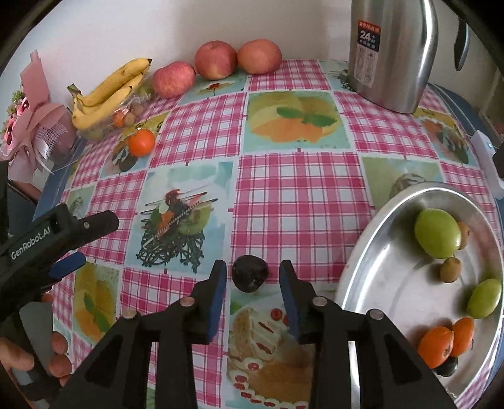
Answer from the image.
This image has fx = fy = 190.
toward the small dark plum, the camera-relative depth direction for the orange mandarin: closer
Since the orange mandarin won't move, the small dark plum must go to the left in the image to meet it.
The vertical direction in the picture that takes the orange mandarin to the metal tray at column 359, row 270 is down.
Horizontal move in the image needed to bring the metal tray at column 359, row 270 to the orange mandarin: left.
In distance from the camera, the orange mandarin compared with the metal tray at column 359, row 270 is farther.
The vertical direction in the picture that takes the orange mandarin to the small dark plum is down.
